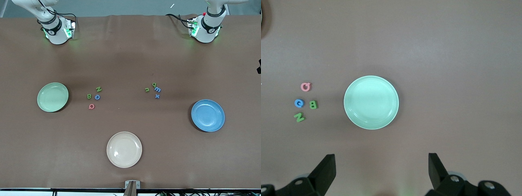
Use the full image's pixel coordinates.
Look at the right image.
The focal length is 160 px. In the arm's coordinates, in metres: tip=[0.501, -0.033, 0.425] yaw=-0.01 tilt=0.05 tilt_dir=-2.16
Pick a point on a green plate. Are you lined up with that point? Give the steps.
Green plate: pixel (371, 102)
Going straight down, the gripper lands at: (391, 96)
Gap right in the image ≈ -0.074 m
Gap up in the image ≈ -0.022 m
Image right, in the arm's axes = (cos(yaw), sin(yaw)) = (cos(-0.01), sin(-0.01)) = (1.000, -0.010)
Image up, in the arm's axes = (-sin(yaw), cos(yaw)) = (0.010, 1.000)
Move = gap right · image right + gap up · image up = -0.074 · (1.000, -0.010) + (-0.022) · (0.010, 1.000) = (-0.074, -0.021) m
Goal = tip + move = (0.501, -0.033) + (-0.074, -0.021) = (0.427, -0.054) m
Distance to move = √((-0.074)² + (-0.021)²) = 0.077 m
Lined up (within 0.02 m)? 0.077 ≥ 0.02, so no
